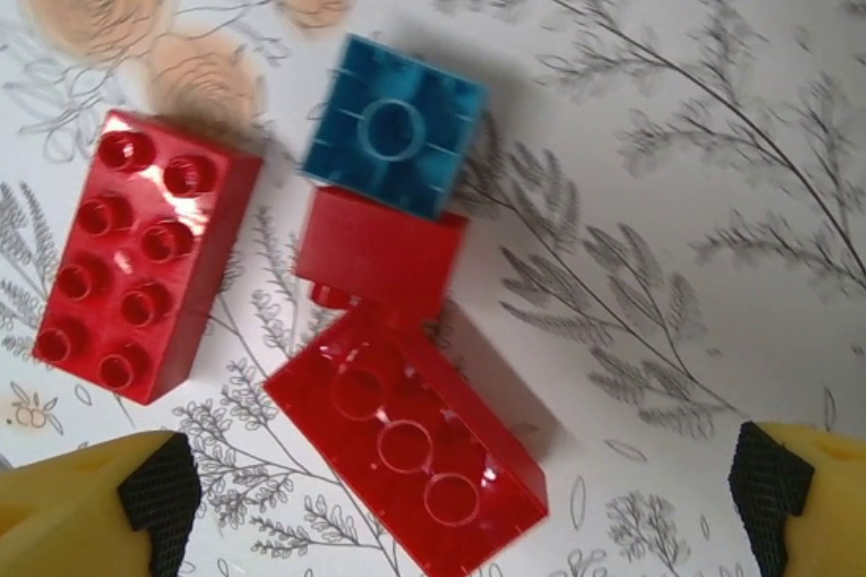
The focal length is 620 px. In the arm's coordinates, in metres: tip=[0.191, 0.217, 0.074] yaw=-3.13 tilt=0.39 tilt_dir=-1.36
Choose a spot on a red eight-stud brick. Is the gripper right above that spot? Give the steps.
Red eight-stud brick: at (144, 254)
Spot straight below the gripper: (481, 348)
Error right in the picture ≈ -0.075 m
Error up in the picture ≈ 0.027 m
Picture right, in the arm's axes = (cos(yaw), sin(yaw)) = (cos(-3.13), sin(-3.13)) = (-1.000, -0.012)
Picture up, in the arm's axes = (-sin(yaw), cos(yaw)) = (0.012, -1.000)
Move = error right × picture right + error up × picture up = -0.075 × (-1.000, -0.012) + 0.027 × (0.012, -1.000) = (0.075, -0.026) m
New position = tip + move = (0.191, 0.217) + (0.075, -0.026) = (0.266, 0.191) m
Distance to move = √(0.075² + (-0.026)²) = 0.079 m
Lined up (within 0.02 m)? 0.079 ≥ 0.02, so no
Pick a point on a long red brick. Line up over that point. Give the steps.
Long red brick: at (406, 467)
Spot straight below the gripper: (481, 348)
Error right in the picture ≈ -0.016 m
Error up in the picture ≈ -0.022 m
Picture right, in the arm's axes = (cos(yaw), sin(yaw)) = (cos(-3.13), sin(-3.13)) = (-1.000, -0.012)
Picture up, in the arm's axes = (-sin(yaw), cos(yaw)) = (0.012, -1.000)
Move = error right × picture right + error up × picture up = -0.016 × (-1.000, -0.012) + (-0.022) × (0.012, -1.000) = (0.016, 0.022) m
New position = tip + move = (0.191, 0.217) + (0.016, 0.022) = (0.207, 0.239) m
Distance to move = √(0.016² + 0.022²) = 0.027 m
Lined up before the move (within 0.02 m)? 0.027 ≥ 0.02, so no
